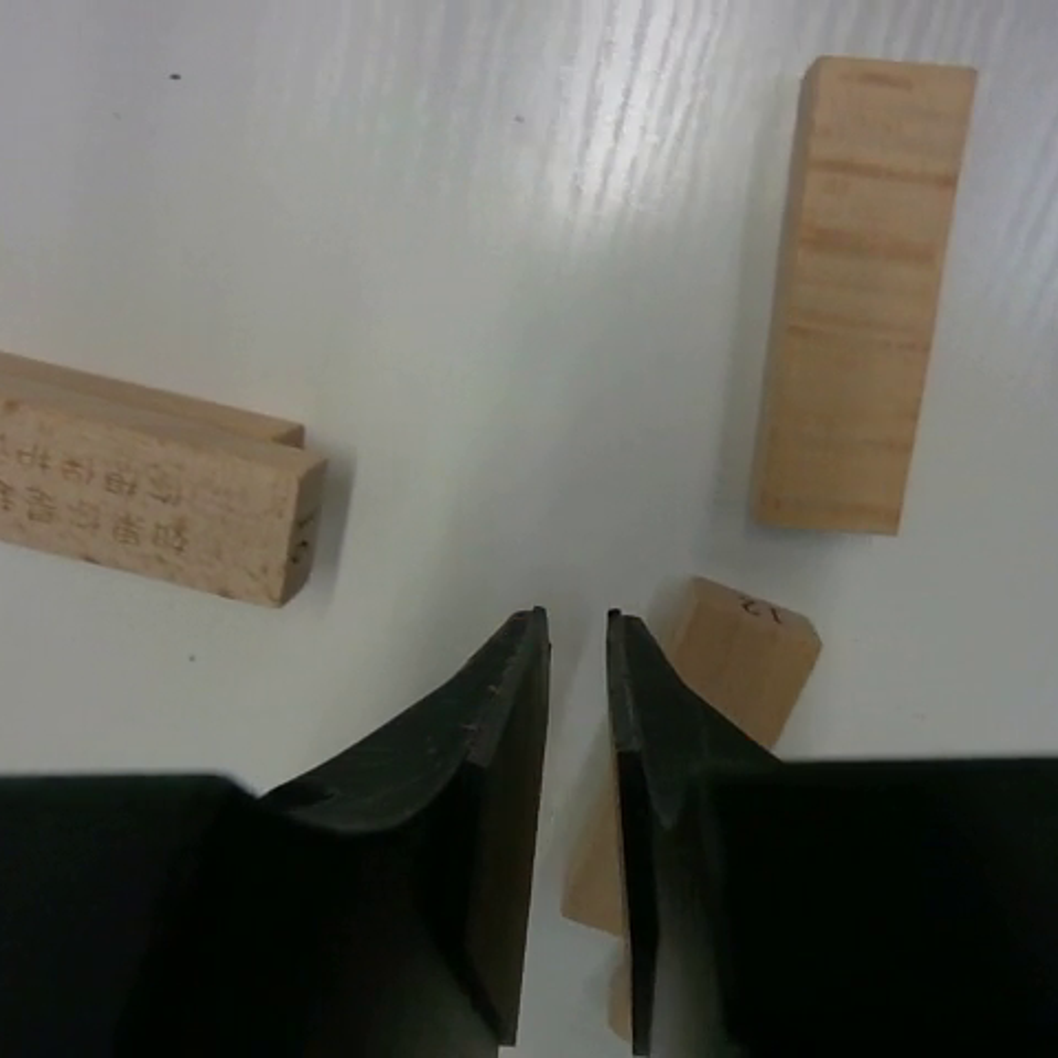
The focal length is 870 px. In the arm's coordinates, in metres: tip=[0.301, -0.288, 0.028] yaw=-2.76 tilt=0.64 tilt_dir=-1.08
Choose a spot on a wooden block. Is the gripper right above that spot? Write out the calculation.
Wooden block: pixel (880, 137)
Where the gripper would land: (585, 599)
Offset right in the image ≈ 0.049 m
Offset up in the image ≈ 0.081 m
Image right, in the arm's axes = (cos(yaw), sin(yaw)) = (cos(-2.76), sin(-2.76)) = (-0.928, -0.372)
Image up, in the arm's axes = (-sin(yaw), cos(yaw)) = (0.372, -0.928)
Move = offset right * image right + offset up * image up = 0.049 * (-0.928, -0.372) + 0.081 * (0.372, -0.928) = (-0.015, -0.093) m
New position = tip + move = (0.301, -0.288) + (-0.015, -0.093) = (0.286, -0.381) m
Distance to move = sqrt((-0.015)^2 + (-0.093)^2) = 0.094 m
Lined up (within 0.02 m)? 0.094 >= 0.02, so no
